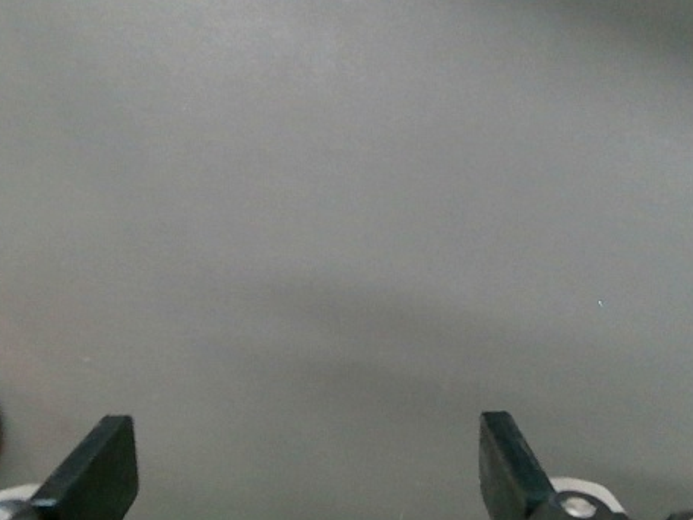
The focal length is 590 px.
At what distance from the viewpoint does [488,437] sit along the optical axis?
0.15 meters

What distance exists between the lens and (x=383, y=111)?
1.906 ft

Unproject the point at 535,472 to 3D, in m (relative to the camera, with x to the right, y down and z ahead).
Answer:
(0.039, 0.043, 0.122)

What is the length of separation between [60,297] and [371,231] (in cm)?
33.2

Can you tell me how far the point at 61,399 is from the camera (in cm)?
64.1

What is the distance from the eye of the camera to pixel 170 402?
644 mm

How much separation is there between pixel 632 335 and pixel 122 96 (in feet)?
1.93

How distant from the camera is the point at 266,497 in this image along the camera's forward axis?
673 mm

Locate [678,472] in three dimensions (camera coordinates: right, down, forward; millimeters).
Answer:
(378, 241, 678)

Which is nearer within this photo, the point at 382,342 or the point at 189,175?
the point at 189,175

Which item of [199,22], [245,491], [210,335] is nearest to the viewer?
[199,22]

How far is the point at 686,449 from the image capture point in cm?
67.2

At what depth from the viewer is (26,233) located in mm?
599

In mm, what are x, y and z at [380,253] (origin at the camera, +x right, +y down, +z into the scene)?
(35, -8, 613)

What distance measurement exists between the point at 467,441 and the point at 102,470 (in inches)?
22.92

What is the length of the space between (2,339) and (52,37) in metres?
0.32

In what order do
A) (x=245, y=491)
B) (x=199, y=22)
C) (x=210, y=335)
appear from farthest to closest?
(x=245, y=491), (x=210, y=335), (x=199, y=22)

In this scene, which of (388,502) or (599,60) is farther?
(388,502)

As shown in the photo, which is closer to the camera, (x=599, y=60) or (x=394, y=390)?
(x=599, y=60)

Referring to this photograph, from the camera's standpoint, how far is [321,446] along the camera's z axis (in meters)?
0.66

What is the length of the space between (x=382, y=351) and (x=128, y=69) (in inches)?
15.22

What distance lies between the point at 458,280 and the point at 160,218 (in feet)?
1.03

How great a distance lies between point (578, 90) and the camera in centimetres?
58.1
